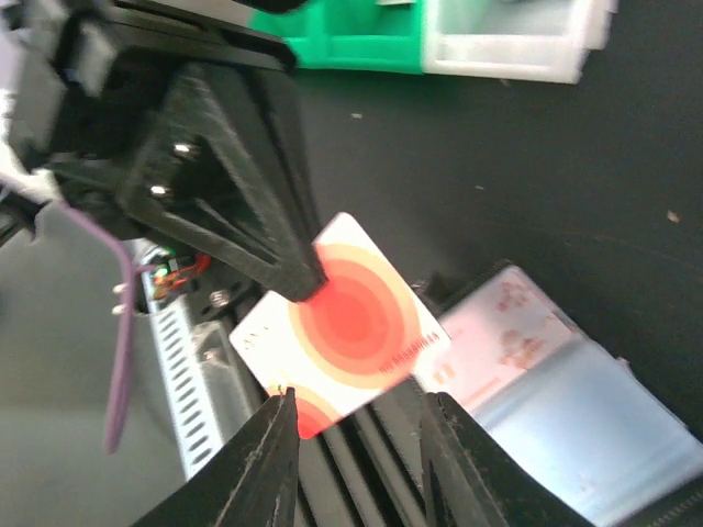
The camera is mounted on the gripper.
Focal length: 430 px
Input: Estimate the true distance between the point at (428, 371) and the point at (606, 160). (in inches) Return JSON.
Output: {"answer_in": 7.2}
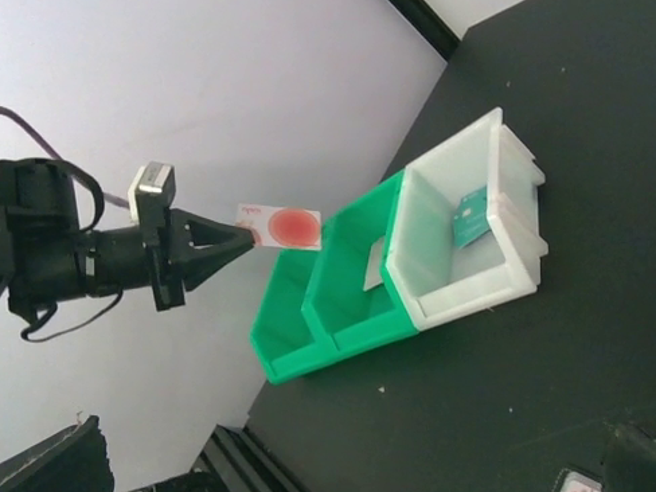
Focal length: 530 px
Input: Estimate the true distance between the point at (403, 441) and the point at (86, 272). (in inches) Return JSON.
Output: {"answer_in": 12.2}
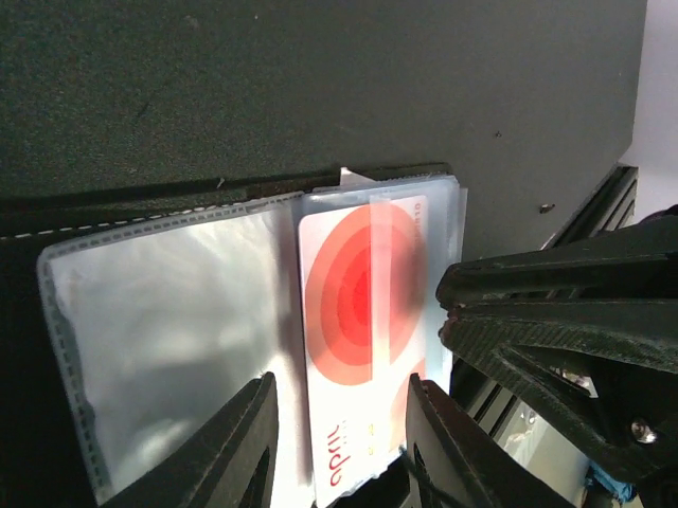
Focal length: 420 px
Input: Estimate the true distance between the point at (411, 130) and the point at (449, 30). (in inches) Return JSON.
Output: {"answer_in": 1.8}
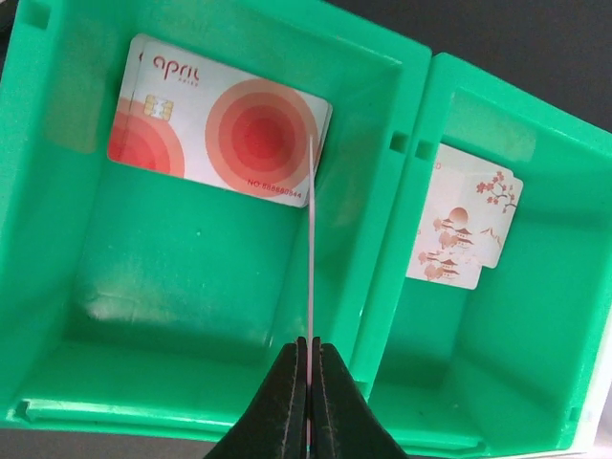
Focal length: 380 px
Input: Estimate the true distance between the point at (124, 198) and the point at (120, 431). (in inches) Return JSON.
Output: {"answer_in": 4.0}
